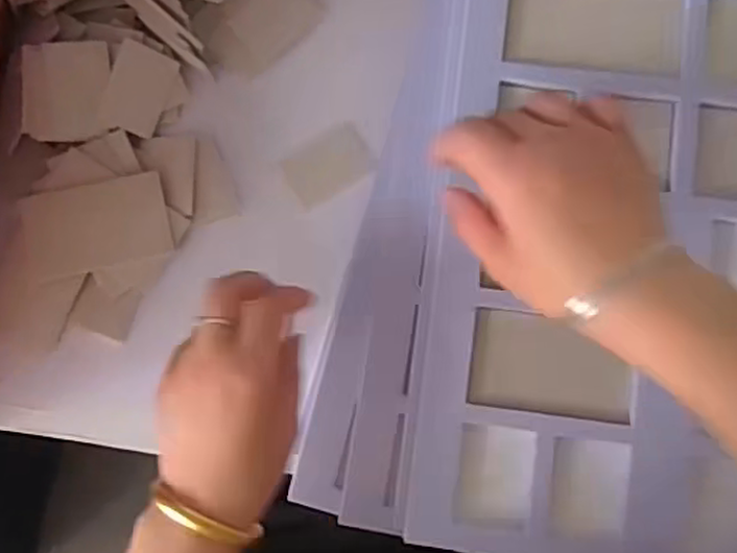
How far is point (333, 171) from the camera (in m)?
0.480
